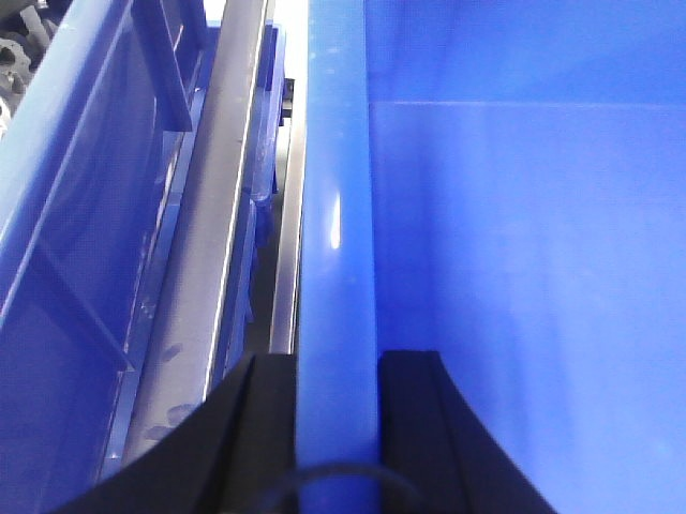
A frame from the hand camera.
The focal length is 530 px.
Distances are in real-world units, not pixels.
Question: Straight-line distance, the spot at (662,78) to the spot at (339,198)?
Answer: Approximately 28.0 cm.

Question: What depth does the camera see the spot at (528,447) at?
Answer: Somewhere near 23.3 cm.

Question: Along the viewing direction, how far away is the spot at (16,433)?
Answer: Maybe 19.3 cm.

